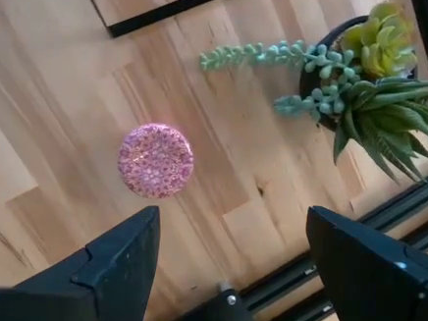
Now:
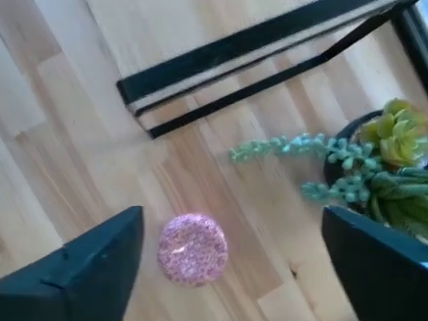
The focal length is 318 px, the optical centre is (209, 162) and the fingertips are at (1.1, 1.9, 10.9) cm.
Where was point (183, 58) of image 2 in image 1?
out of view
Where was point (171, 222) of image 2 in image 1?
[133, 130]
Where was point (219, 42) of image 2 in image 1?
out of view
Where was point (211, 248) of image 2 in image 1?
[176, 158]
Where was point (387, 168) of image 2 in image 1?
[365, 78]
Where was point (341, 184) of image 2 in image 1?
[316, 94]
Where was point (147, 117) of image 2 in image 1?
[108, 10]
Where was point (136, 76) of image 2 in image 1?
out of view
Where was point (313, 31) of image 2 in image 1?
out of view
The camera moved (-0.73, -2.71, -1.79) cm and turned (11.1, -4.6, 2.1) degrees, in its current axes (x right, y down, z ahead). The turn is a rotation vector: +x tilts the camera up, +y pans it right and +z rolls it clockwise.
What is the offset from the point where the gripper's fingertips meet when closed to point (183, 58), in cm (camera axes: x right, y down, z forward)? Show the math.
Same point in image 1: out of view, so can't triangulate
Estimated depth ≈ 13.8 cm
Right of the camera = (x - centre x) × depth / focal length = (183 - 209) × 13.8 / 318 = -1.1 cm
Down from the camera = (y - centre y) × depth / focal length = (58 - 162) × 13.8 / 318 = -4.5 cm
Offset = (right, down, depth) - fingertips = (-1.1, -4.5, 13.8) - (1.1, 1.9, 10.9) = (-2.2, -6.4, 2.9) cm
Between the fingers? no
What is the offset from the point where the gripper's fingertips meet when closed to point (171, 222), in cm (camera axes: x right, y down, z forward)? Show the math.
Same point in image 1: (133, 130)
Lens distortion: small
Corrected for the turn = (133, 130) rotated by (-11.1, 4.6, -2.1) degrees = (160, 194)
Disparity in y = 194 - 222 = -28 px
Pixels from centre = 194 - 162 = 32 px
Depth = (focal length × move down - pixels from centre × move ahead) / disparity = (318 × (-2.71) - 32 × (-1.79)) / (-28) = (-861.78 - (-57.28)) / (-28) = -804.5 / (-28) = 28.7 cm
Right of the camera = (x - centre x) × depth / focal length = (171 - 209) × 28.7 / 318 = -3.4 cm
Down from the camera = (y - centre y) × depth / focal length = (222 - 162) × 28.7 / 318 = 5.4 cm
Offset = (right, down, depth) - fingertips = (-3.4, 5.4, 28.7) - (1.1, 1.9, 10.9) = (-4.5, 3.5, 17.8) cm
Between the fingers? no
